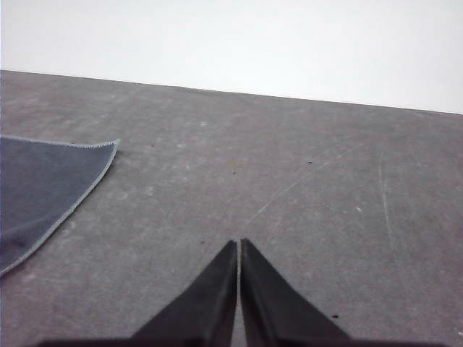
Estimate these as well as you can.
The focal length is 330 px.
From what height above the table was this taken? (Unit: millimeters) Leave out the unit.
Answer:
213
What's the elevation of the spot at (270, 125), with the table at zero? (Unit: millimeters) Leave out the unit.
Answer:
0
